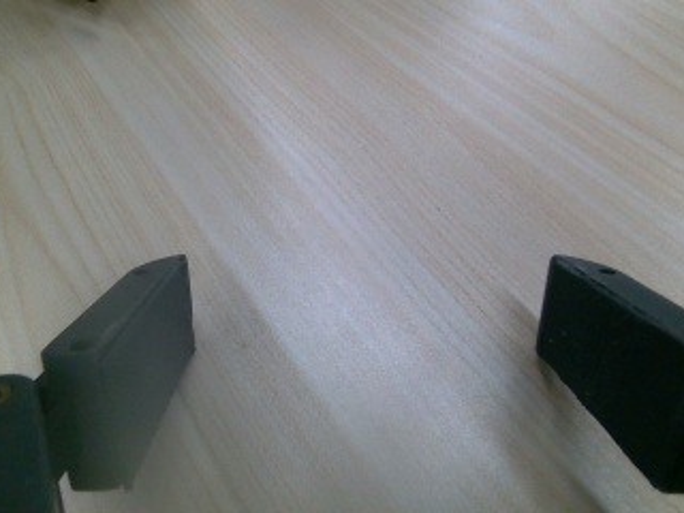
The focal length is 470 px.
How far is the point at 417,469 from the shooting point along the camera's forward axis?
9.3 cm

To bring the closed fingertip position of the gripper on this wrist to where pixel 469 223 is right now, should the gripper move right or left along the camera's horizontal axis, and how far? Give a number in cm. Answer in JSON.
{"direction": "right", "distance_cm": 2.9}

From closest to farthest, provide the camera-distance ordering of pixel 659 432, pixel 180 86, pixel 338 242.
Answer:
pixel 659 432, pixel 338 242, pixel 180 86

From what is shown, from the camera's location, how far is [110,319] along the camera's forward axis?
0.067 m

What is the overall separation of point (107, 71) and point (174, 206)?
61 mm

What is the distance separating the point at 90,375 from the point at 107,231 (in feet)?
0.224

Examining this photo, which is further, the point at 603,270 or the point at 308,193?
the point at 308,193

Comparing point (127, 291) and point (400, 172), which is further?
point (400, 172)

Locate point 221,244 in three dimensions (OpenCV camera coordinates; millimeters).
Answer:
(-31, -3, 117)

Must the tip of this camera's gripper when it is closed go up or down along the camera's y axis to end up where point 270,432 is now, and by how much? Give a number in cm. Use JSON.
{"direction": "down", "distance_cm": 3.0}

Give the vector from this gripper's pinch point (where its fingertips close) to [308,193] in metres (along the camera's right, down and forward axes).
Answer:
(-0.013, -0.023, 0.013)

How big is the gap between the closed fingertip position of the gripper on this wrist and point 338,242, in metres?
0.013

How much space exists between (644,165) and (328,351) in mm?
104

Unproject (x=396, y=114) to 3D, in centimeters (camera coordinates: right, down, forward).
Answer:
(1.6, -4.3, 14.0)

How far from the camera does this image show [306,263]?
0.378 ft

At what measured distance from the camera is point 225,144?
13.3 cm

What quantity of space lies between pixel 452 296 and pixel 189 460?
68 mm

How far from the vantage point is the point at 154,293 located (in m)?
0.075

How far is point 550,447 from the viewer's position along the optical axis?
0.315ft

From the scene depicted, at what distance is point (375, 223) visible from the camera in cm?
12.1

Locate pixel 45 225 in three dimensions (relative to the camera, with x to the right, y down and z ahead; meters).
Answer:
(-0.078, -0.008, 0.118)

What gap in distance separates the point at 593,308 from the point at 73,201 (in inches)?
4.88

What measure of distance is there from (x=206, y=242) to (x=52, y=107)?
72mm

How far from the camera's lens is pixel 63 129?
0.442 feet

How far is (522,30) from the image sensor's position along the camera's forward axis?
0.527 ft

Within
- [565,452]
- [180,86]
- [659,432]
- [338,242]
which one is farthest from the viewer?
[180,86]
